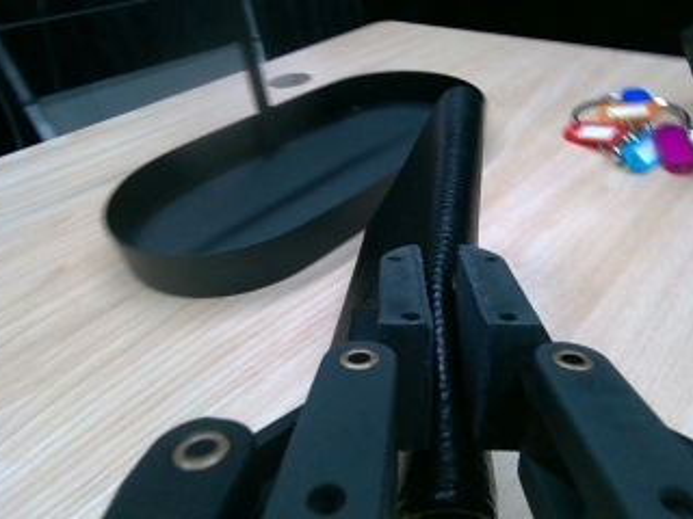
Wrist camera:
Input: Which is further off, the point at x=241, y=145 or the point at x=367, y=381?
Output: point at x=241, y=145
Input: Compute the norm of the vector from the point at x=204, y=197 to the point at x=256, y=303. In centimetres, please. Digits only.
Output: 13.2
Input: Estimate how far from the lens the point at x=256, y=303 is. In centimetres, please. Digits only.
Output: 26.3
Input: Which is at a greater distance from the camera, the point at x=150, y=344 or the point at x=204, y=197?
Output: point at x=204, y=197
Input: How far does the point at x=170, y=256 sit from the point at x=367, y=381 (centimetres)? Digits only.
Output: 21.4
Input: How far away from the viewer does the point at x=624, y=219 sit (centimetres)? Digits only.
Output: 26.9
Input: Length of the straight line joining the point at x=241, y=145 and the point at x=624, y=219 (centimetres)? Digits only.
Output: 28.7
